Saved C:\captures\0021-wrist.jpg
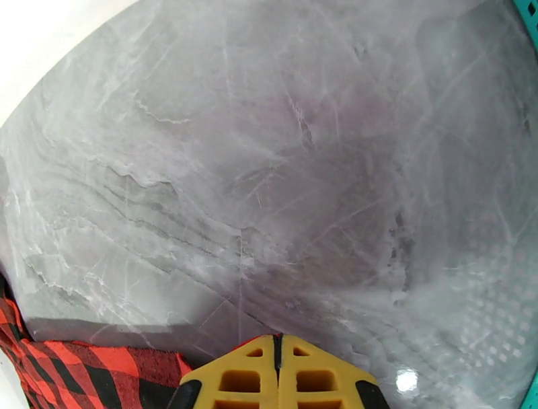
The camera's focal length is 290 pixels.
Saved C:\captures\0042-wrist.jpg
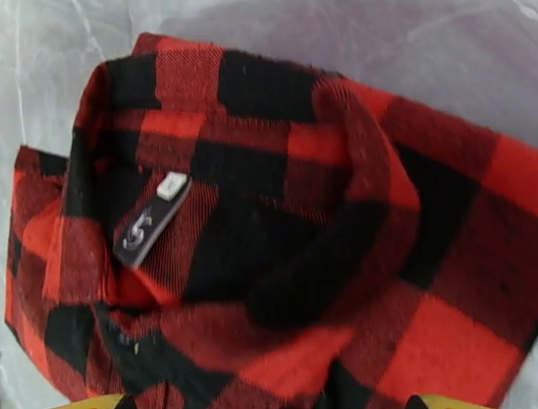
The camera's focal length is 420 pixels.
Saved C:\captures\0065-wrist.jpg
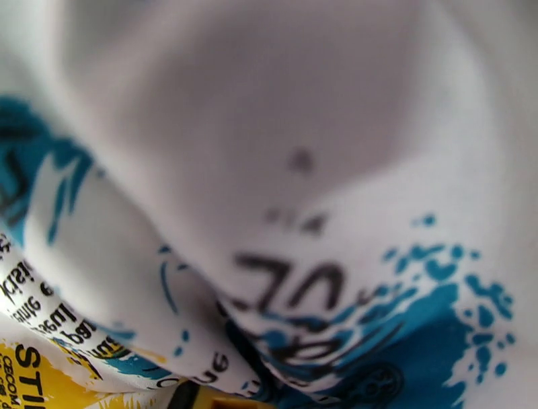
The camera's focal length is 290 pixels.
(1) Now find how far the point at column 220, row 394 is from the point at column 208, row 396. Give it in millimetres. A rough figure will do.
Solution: Best guess: 3 mm.
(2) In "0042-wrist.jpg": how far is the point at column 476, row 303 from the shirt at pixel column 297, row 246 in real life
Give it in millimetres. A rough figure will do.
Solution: Straight line: 61 mm.
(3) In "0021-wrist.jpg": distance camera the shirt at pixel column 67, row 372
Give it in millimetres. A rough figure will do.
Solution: Close to 161 mm.
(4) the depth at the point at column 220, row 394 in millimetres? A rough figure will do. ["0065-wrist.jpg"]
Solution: I'd say 55 mm.
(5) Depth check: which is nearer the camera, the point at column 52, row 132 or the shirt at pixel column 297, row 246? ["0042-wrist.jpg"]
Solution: The shirt at pixel column 297, row 246 is nearer.
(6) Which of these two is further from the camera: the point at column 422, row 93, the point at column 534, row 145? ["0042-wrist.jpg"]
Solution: The point at column 422, row 93 is more distant.
